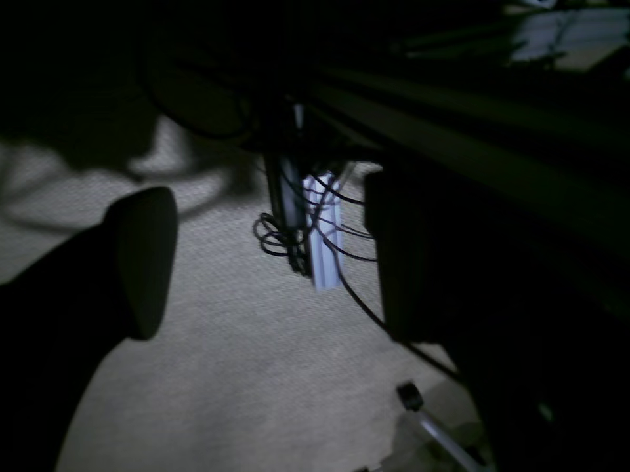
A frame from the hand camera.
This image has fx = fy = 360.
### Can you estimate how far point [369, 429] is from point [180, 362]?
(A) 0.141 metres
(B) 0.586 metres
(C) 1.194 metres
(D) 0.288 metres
B

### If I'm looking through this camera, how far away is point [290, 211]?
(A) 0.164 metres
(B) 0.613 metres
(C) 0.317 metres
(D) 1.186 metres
B

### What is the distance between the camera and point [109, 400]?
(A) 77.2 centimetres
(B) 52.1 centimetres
A

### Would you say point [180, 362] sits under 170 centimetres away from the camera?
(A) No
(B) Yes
B

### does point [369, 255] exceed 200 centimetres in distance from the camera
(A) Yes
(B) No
B

